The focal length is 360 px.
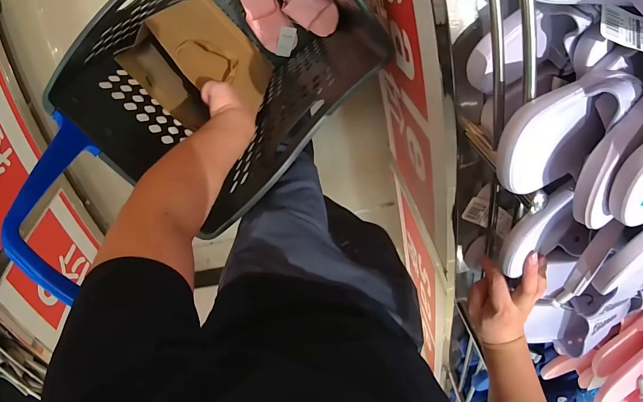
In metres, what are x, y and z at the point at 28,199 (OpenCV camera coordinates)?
(-0.386, 0.004, 0.355)

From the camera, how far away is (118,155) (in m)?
0.506

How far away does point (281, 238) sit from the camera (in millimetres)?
539

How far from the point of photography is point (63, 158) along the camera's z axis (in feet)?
1.390

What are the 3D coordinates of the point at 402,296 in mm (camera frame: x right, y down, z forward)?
(148, 177, 632)

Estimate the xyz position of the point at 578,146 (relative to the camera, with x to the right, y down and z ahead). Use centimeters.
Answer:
(24.3, -4.8, 27.2)

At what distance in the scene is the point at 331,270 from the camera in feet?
1.781

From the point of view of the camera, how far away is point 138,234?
0.278 meters

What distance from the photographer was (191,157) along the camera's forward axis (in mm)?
379

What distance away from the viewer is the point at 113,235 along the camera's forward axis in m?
0.276

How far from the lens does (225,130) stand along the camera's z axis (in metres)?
0.447

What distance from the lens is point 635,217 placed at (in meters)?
0.222
